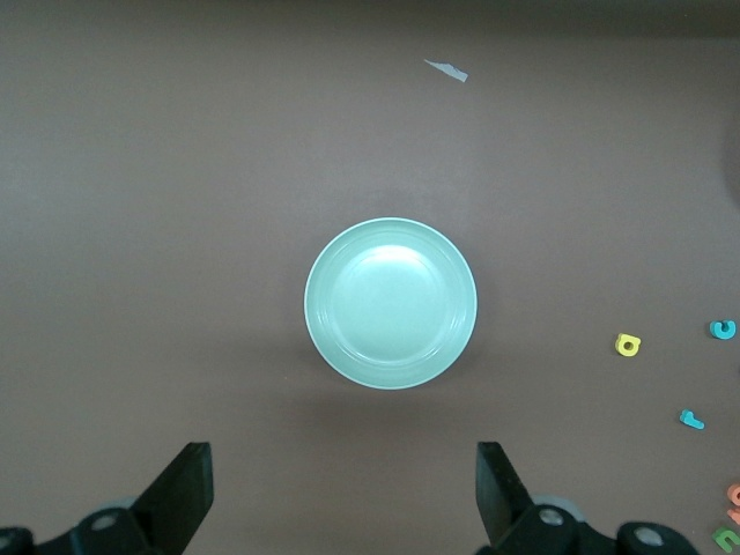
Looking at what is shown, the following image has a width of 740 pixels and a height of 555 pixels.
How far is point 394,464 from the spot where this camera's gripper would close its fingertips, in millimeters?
419

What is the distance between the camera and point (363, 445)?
21.62 inches

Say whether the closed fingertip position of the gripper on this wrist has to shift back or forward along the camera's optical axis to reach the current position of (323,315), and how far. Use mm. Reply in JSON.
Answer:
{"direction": "forward", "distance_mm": 362}

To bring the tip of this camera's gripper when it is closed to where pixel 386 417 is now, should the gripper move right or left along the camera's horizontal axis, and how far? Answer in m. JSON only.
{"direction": "right", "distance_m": 0.026}

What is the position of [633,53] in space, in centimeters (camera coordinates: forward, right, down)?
(51.8, 30.3, -26.7)

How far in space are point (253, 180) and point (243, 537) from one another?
444 millimetres

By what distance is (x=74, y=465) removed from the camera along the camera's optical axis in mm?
562

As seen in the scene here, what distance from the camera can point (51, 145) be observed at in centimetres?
54.5

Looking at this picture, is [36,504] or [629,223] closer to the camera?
[629,223]

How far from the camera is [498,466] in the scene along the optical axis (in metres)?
0.129

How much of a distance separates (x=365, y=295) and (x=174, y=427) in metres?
0.292

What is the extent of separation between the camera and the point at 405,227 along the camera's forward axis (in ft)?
1.705

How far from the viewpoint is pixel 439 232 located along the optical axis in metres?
0.534

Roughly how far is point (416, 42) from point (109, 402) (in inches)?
22.83

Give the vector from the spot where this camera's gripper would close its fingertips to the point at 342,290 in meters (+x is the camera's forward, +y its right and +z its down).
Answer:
(0.369, -0.026, -0.052)

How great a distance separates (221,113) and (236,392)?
0.339m

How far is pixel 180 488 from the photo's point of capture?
126 mm

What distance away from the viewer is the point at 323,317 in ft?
1.727

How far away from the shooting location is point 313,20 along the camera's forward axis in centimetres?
52.8

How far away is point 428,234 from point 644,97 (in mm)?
301

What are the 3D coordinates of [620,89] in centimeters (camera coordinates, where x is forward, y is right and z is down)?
(52.1, 28.9, -22.6)

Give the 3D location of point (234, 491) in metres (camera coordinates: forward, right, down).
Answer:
(0.557, -0.175, 0.262)

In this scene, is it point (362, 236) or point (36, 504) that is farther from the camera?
point (36, 504)

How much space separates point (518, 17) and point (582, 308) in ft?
1.149
